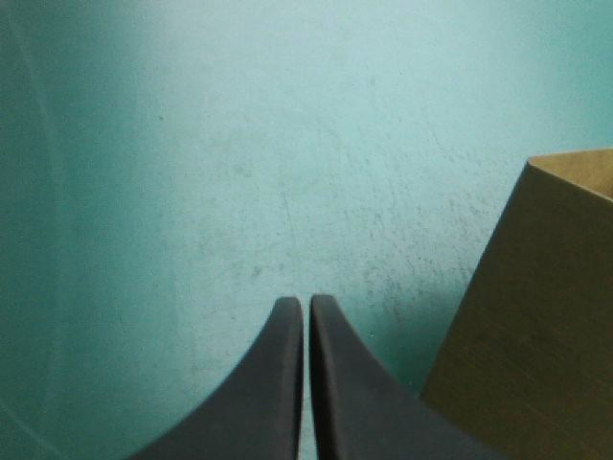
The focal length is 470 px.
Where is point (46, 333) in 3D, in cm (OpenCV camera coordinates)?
(-15.5, 7.7, 28.9)

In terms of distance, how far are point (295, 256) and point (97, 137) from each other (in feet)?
0.567

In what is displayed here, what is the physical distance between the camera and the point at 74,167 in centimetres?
34.1

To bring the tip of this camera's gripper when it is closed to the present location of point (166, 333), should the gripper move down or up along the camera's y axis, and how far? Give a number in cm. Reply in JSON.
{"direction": "down", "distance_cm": 5.1}

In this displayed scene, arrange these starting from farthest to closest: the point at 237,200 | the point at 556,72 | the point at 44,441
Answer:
the point at 556,72
the point at 237,200
the point at 44,441

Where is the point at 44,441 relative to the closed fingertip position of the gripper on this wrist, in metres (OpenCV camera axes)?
(-0.145, 0.099, 0.145)

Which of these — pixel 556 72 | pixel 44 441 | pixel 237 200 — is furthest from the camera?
pixel 556 72

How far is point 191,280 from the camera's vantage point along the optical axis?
0.328 meters

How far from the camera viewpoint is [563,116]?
0.509 meters

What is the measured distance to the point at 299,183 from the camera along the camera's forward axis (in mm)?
388

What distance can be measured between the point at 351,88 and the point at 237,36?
11.6cm

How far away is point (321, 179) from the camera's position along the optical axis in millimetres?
395

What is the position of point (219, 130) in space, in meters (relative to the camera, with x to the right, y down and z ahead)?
(-0.068, -0.062, 0.389)

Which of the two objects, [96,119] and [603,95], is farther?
[603,95]

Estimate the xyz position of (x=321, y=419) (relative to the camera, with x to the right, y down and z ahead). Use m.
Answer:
(0.003, 0.039, 0.088)

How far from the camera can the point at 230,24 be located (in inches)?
17.50

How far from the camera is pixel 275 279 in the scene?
34.6 cm

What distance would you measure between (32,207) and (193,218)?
4.15 inches

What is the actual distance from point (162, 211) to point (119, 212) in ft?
0.095

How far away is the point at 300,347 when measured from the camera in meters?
0.095

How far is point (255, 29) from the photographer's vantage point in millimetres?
451

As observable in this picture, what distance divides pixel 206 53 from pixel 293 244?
19.2cm

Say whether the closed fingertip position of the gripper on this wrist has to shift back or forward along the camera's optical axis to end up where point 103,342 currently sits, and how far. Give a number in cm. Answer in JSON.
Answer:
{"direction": "forward", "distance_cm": 17.6}

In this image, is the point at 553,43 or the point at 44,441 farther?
the point at 553,43

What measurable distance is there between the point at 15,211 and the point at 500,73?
0.472 m

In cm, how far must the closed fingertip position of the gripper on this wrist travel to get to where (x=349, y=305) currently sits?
23.8
